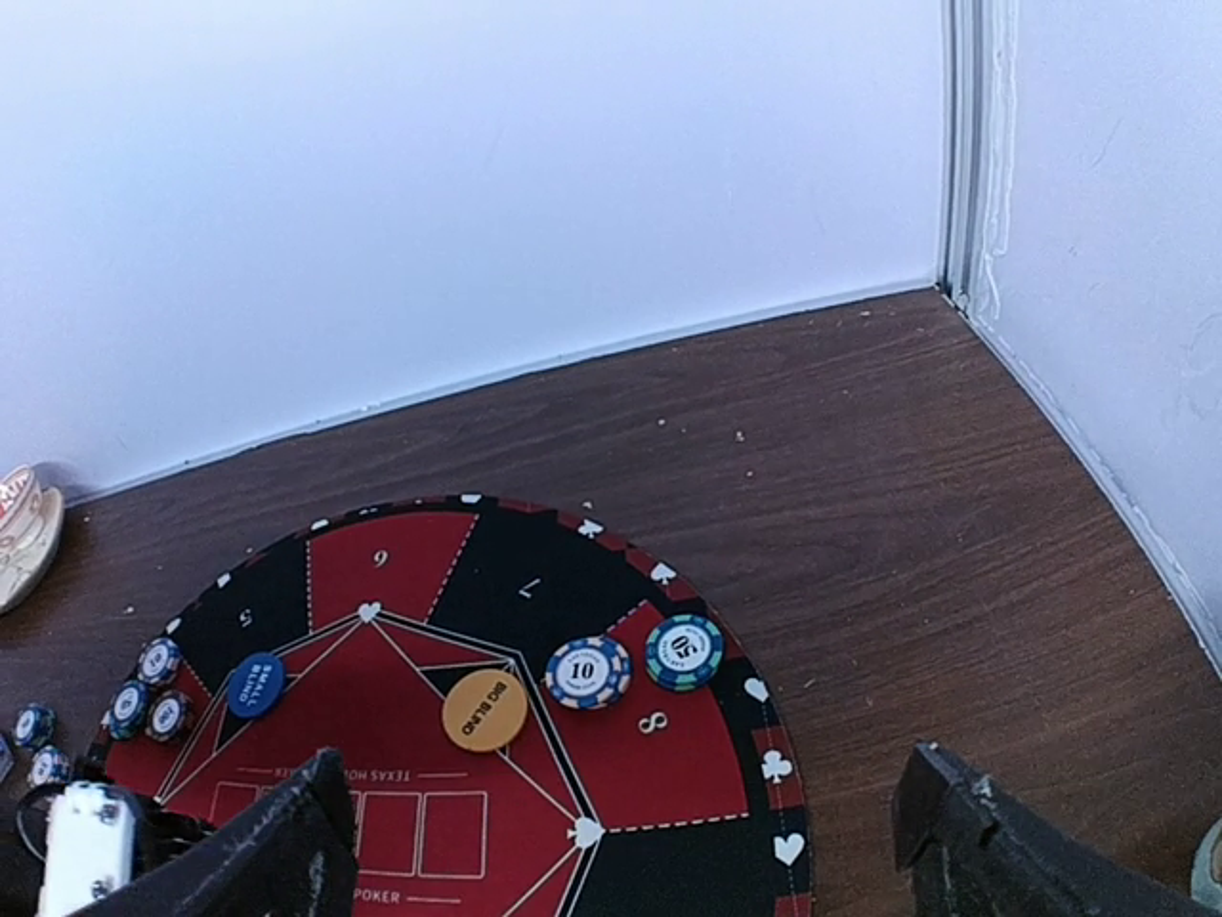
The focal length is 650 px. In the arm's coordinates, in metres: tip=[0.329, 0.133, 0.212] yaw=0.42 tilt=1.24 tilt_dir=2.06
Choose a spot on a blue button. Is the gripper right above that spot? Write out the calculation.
Blue button: pixel (256, 686)
Going straight down, the gripper lands: below the picture
Error right in the picture ≈ -0.285 m
Error up in the picture ≈ 0.127 m
Picture right, in the arm's axes = (cos(yaw), sin(yaw)) = (cos(0.42), sin(0.42)) = (0.913, 0.408)
Picture up, in the arm's axes = (-sin(yaw), cos(yaw)) = (-0.408, 0.913)
Move = error right × picture right + error up × picture up = -0.285 × (0.913, 0.408) + 0.127 × (-0.408, 0.913) = (-0.312, 0.000) m
New position = tip + move = (0.329, 0.133) + (-0.312, 0.000) = (0.017, 0.133) m
Distance to move = √((-0.312)² + 0.000²) = 0.312 m
Lined up (within 0.02 m)? 0.312 ≥ 0.02, so no
